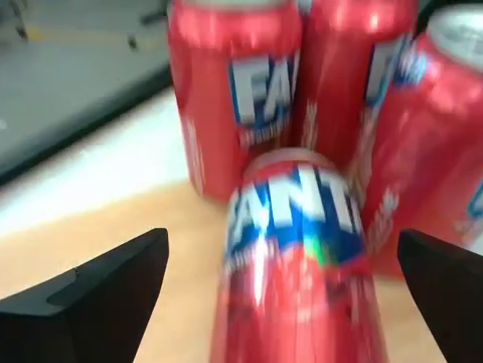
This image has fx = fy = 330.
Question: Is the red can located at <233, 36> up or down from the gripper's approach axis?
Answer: up

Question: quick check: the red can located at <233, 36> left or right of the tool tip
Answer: left

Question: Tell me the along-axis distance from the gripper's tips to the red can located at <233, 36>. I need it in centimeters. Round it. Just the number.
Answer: 5

